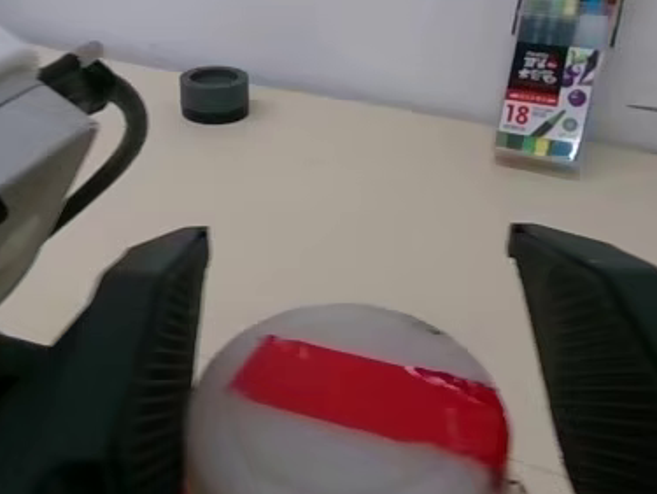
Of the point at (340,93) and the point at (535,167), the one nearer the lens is the point at (535,167).
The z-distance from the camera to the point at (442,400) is 0.085 metres.
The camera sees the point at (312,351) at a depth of 0.089 metres.
